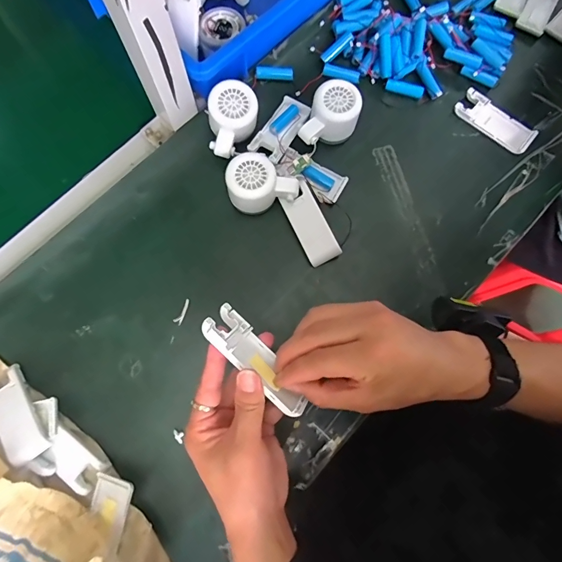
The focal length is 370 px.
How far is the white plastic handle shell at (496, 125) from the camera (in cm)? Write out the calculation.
Edge pixels: (458, 102), (527, 148)
True size ≈ 10.8 cm
Size in pixels = √((527 - 458)² + (148 - 102)²) = 83 px
Depth = focal length × true size / size in pixels = 370 × 10.8 / 83 = 48.1 cm
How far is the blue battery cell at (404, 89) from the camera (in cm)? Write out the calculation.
Edge pixels: (386, 83), (423, 94)
True size ≈ 5.2 cm
Size in pixels = √((423 - 386)² + (94 - 83)²) = 39 px
Depth = focal length × true size / size in pixels = 370 × 5.2 / 39 = 49.3 cm
